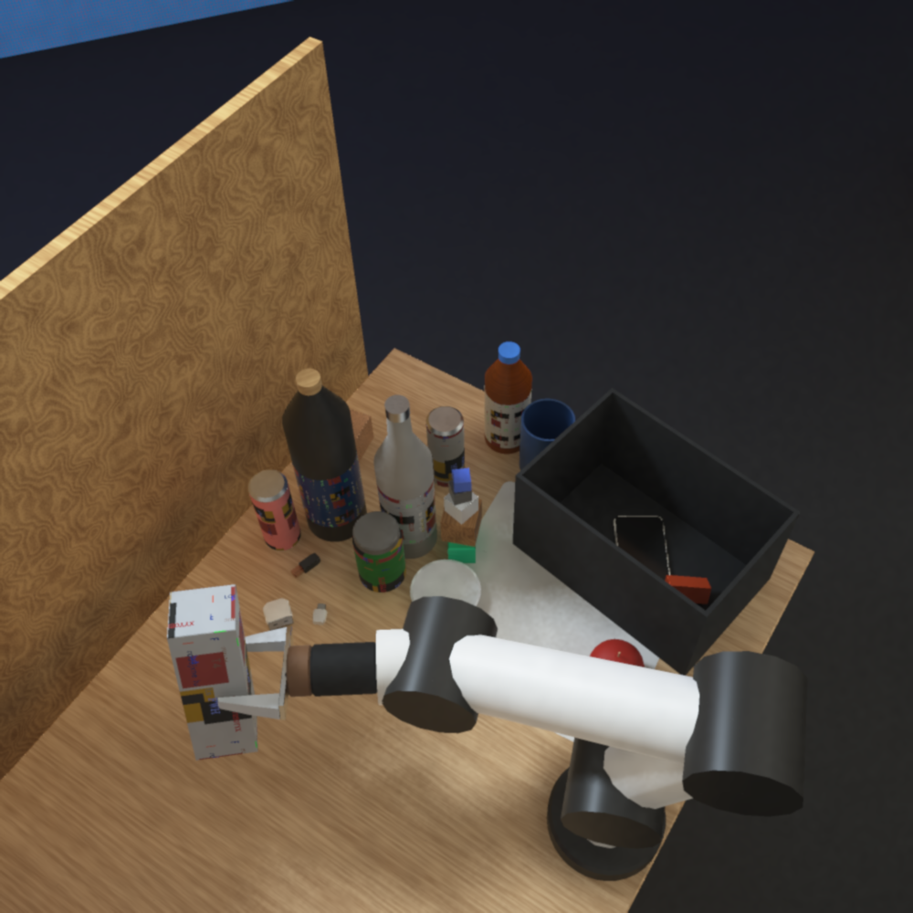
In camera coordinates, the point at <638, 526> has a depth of 1.47 metres.
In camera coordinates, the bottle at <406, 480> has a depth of 1.31 metres.
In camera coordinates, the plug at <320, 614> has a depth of 1.40 metres.
